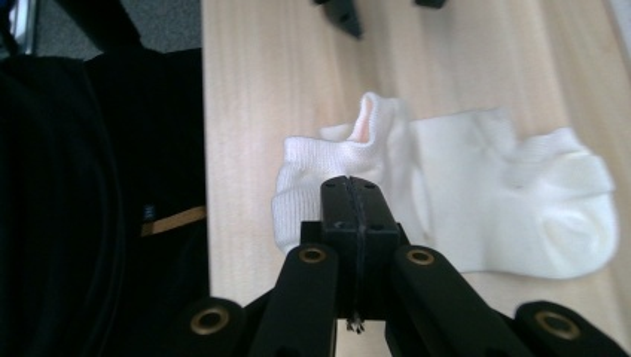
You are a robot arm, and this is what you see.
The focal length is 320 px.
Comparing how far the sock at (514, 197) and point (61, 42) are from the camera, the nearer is the sock at (514, 197).
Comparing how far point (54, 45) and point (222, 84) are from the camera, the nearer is point (222, 84).
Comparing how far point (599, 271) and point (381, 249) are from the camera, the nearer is point (381, 249).
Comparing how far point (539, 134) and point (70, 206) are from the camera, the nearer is point (539, 134).
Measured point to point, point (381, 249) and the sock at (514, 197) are 13.4 centimetres apart.
